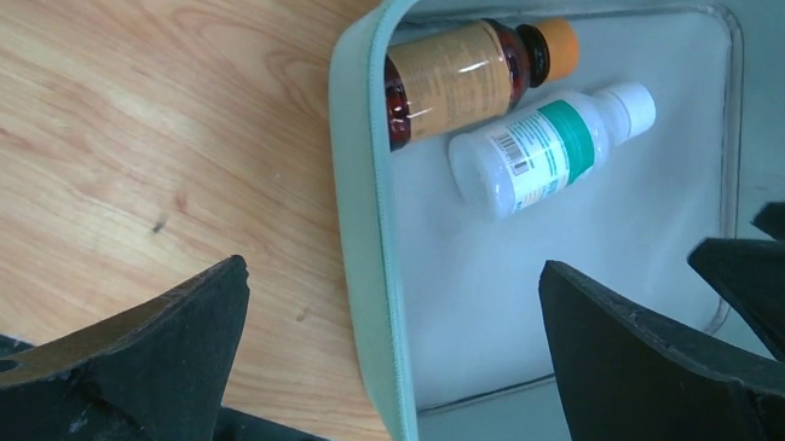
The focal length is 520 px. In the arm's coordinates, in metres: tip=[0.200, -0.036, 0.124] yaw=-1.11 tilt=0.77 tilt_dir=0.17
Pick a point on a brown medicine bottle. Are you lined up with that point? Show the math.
Brown medicine bottle: pixel (461, 73)
Spot straight below the gripper: (339, 216)
Offset right in the image ≈ 0.046 m
Offset up in the image ≈ 0.063 m
Image right, in the arm's axes = (cos(yaw), sin(yaw)) = (cos(-1.11), sin(-1.11)) = (0.445, -0.896)
Image up, in the arm's axes = (-sin(yaw), cos(yaw)) = (0.896, 0.445)
Move = offset right * image right + offset up * image up = 0.046 * (0.445, -0.896) + 0.063 * (0.896, 0.445) = (0.077, -0.013) m
New position = tip + move = (0.200, -0.036) + (0.077, -0.013) = (0.277, -0.049) m
Length of the move = sqrt(0.077^2 + (-0.013)^2) = 0.078 m
Lined up (within 0.02 m)? 0.078 >= 0.02, so no
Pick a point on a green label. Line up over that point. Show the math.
Green label: pixel (556, 111)
Spot straight below the gripper: (339, 216)
Offset right in the image ≈ 0.098 m
Offset up in the image ≈ 0.049 m
Image right, in the arm's axes = (cos(yaw), sin(yaw)) = (cos(-1.11), sin(-1.11)) = (0.445, -0.896)
Image up, in the arm's axes = (-sin(yaw), cos(yaw)) = (0.896, 0.445)
Move = offset right * image right + offset up * image up = 0.098 * (0.445, -0.896) + 0.049 * (0.896, 0.445) = (0.088, -0.066) m
New position = tip + move = (0.200, -0.036) + (0.088, -0.066) = (0.288, -0.102) m
Length of the move = sqrt(0.088^2 + (-0.066)^2) = 0.110 m
Lined up already (within 0.02 m)? 0.110 >= 0.02, so no
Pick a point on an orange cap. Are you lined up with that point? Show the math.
Orange cap: pixel (556, 29)
Spot straight below the gripper: (339, 216)
Offset right in the image ≈ 0.098 m
Offset up in the image ≈ 0.087 m
Image right, in the arm's axes = (cos(yaw), sin(yaw)) = (cos(-1.11), sin(-1.11)) = (0.445, -0.896)
Image up, in the arm's axes = (-sin(yaw), cos(yaw)) = (0.896, 0.445)
Move = offset right * image right + offset up * image up = 0.098 * (0.445, -0.896) + 0.087 * (0.896, 0.445) = (0.122, -0.049) m
New position = tip + move = (0.200, -0.036) + (0.122, -0.049) = (0.322, -0.085) m
Length of the move = sqrt(0.122^2 + (-0.049)^2) = 0.131 m
Lined up (within 0.02 m)? 0.131 >= 0.02, so no
